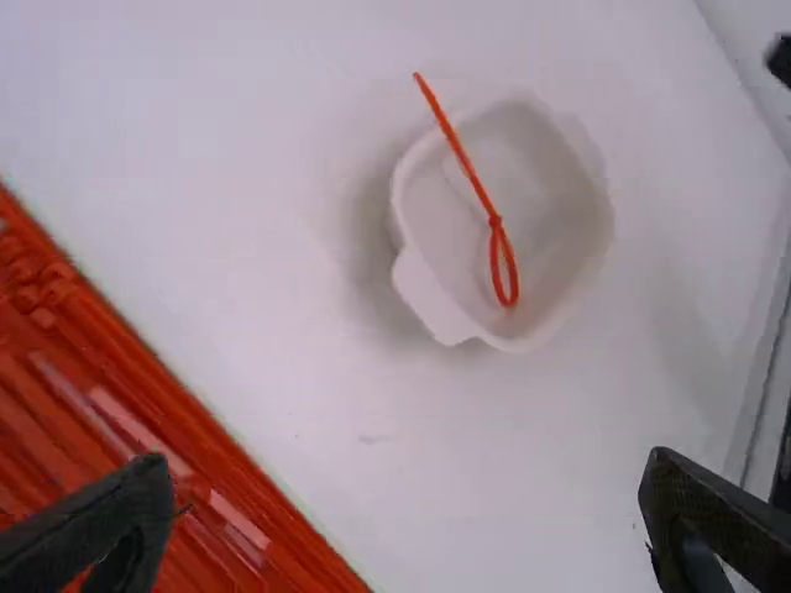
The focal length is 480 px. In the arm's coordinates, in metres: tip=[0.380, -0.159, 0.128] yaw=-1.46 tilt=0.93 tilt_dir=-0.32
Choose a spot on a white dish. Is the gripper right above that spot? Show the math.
White dish: at (431, 303)
Where the gripper would land: (247, 478)
Offset right in the picture ≈ 0.081 m
Offset up in the picture ≈ 0.089 m
Picture right, in the arm's axes = (cos(yaw), sin(yaw)) = (cos(-1.46), sin(-1.46)) = (0.111, -0.994)
Picture up, in the arm's axes = (-sin(yaw), cos(yaw)) = (0.994, 0.111)
Move = offset right × picture right + offset up × picture up = 0.081 × (0.111, -0.994) + 0.089 × (0.994, 0.111) = (0.097, -0.071) m
Target = tip + move = (0.380, -0.159) + (0.097, -0.071) = (0.477, -0.230) m
Distance to move = √(0.097² + (-0.071)²) = 0.120 m
Lined up (within 0.02 m)? 0.120 ≥ 0.02, so no
